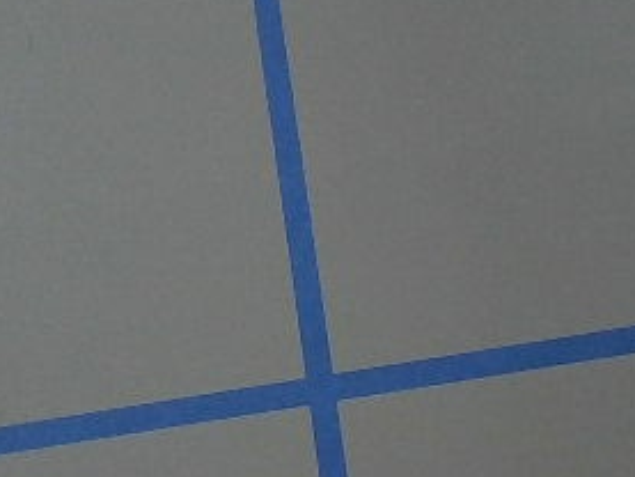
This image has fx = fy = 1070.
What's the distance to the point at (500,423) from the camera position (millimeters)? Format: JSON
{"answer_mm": 376}
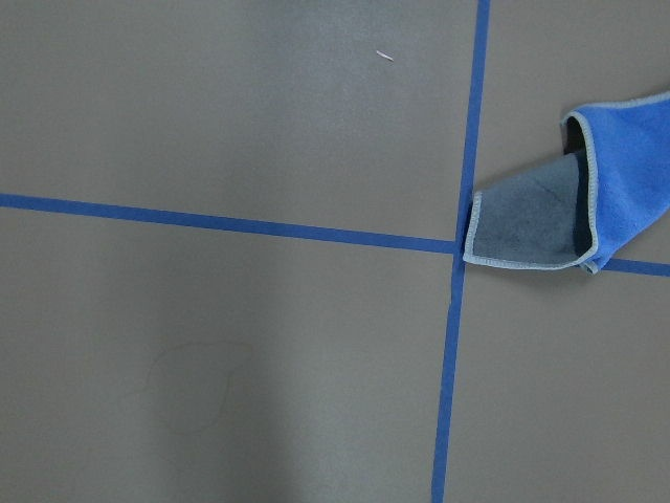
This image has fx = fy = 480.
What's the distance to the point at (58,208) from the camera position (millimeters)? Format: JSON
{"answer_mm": 371}
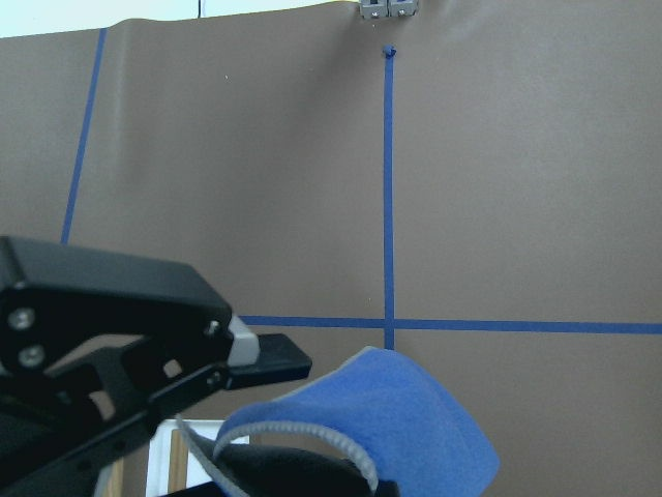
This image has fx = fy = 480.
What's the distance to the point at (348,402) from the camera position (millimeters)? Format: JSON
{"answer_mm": 200}
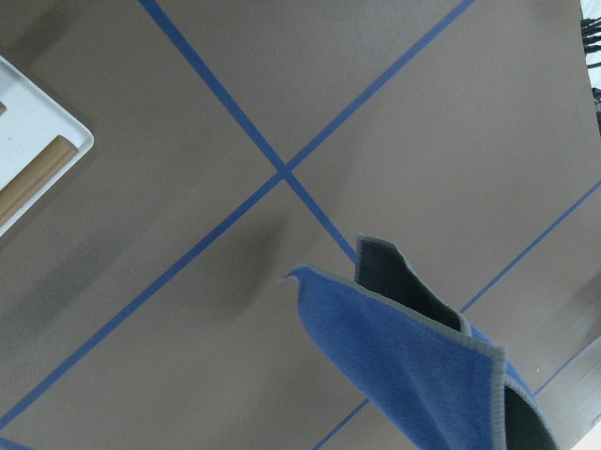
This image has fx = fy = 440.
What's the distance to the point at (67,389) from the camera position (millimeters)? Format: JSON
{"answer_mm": 446}
